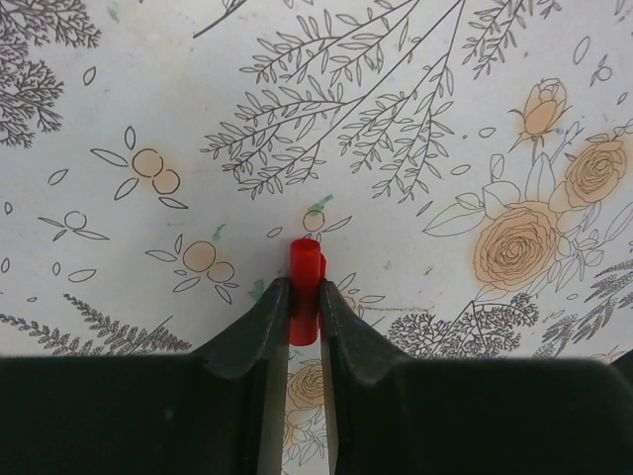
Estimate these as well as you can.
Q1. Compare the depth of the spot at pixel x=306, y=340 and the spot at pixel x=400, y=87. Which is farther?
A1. Probably the spot at pixel x=306, y=340.

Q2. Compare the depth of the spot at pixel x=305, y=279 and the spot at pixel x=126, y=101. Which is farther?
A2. Probably the spot at pixel x=305, y=279.

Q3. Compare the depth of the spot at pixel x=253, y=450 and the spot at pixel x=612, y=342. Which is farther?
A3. Probably the spot at pixel x=612, y=342.

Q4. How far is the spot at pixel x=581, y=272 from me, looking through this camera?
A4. The depth is 17.5 cm.

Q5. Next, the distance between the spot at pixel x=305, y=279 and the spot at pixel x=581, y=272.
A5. Roughly 13.0 cm in a straight line.

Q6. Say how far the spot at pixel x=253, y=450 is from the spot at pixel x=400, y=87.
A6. Straight line: 11.2 cm.

